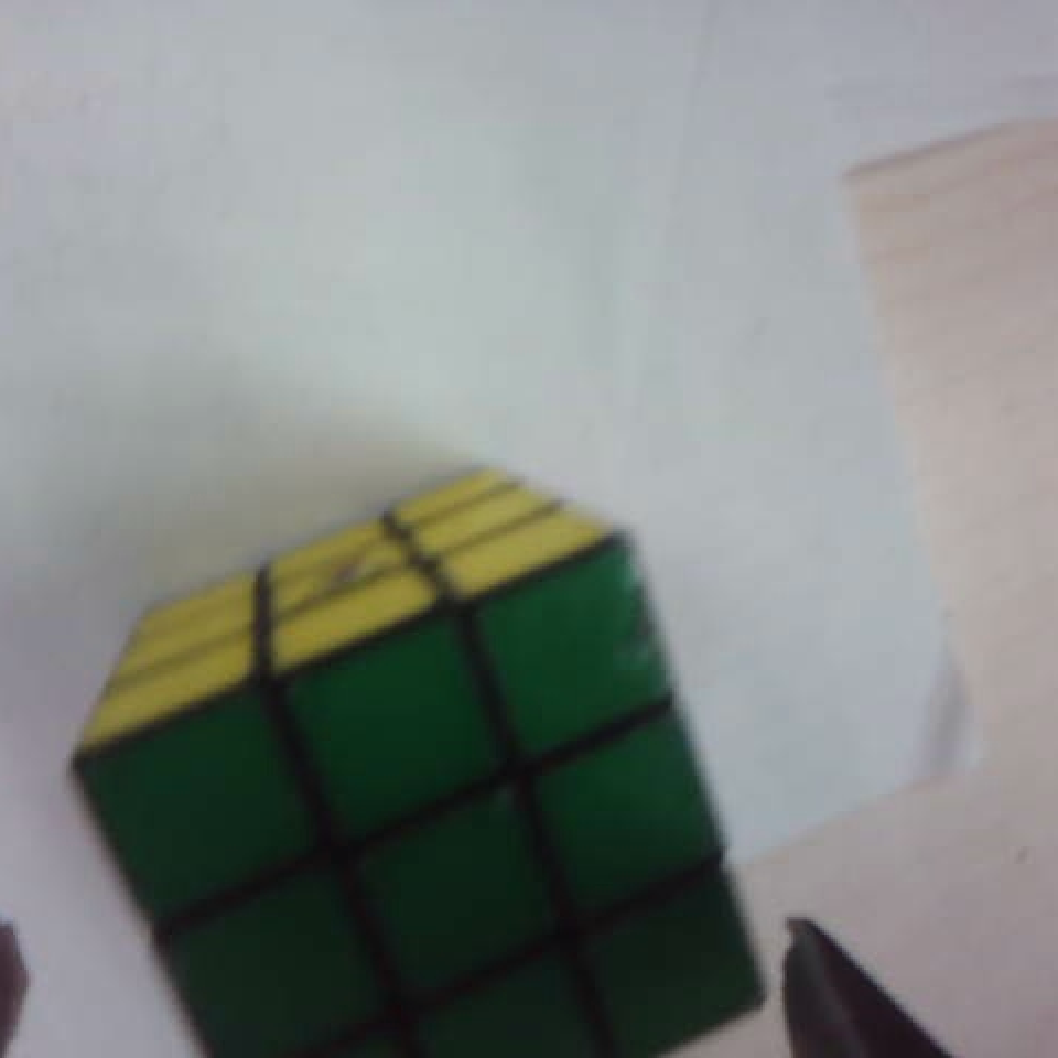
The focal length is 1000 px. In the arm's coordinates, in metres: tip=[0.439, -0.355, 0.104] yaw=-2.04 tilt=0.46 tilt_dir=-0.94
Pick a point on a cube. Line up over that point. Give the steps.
Cube: pixel (391, 772)
Where the gripper would land: (389, 917)
Gap right in the picture: about -0.001 m
Gap up in the picture: about 0.014 m
Picture right, in the arm's axes = (cos(yaw), sin(yaw)) = (cos(-2.04), sin(-2.04)) = (-0.452, -0.892)
Picture up, in the arm's axes = (-sin(yaw), cos(yaw)) = (0.892, -0.452)
Move = gap right * picture right + gap up * picture up = -0.001 * (-0.452, -0.892) + 0.014 * (0.892, -0.452) = (0.013, -0.005) m
New position = tip + move = (0.439, -0.355) + (0.013, -0.005) = (0.452, -0.360) m
Length of the move = sqrt(0.013^2 + (-0.005)^2) = 0.014 m
Lined up already (within 0.02 m)? 0.014 < 0.02, so yes
